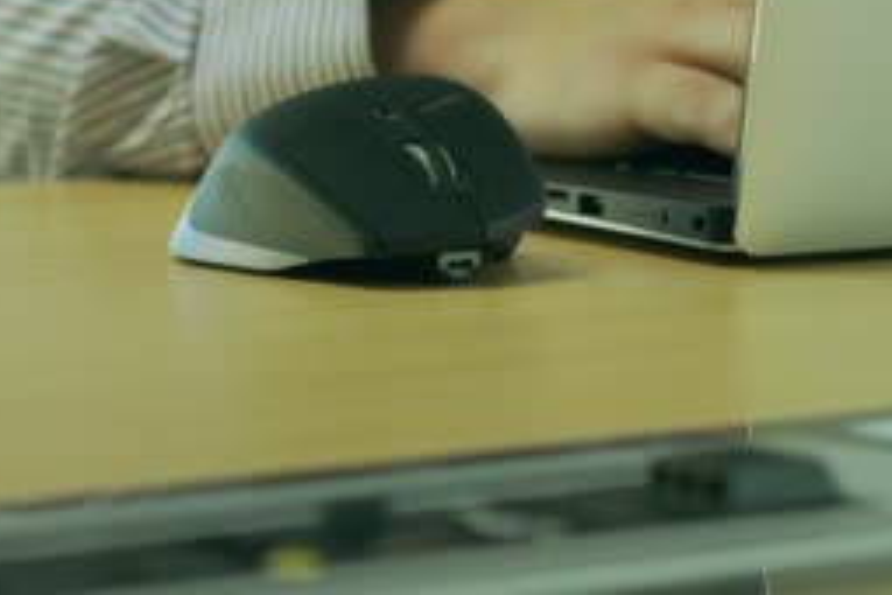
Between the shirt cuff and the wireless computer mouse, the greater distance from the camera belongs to the shirt cuff.
